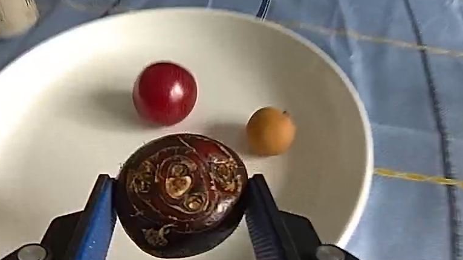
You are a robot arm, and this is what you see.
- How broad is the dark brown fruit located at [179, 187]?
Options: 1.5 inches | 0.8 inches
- 1.5 inches
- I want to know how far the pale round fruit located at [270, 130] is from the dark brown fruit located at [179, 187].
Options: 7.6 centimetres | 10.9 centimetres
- 10.9 centimetres
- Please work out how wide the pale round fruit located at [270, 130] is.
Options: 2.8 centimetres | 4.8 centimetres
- 2.8 centimetres
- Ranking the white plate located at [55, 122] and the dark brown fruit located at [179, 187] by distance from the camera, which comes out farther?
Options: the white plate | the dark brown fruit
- the white plate
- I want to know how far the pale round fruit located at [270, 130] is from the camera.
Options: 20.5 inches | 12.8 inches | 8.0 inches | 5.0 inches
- 8.0 inches
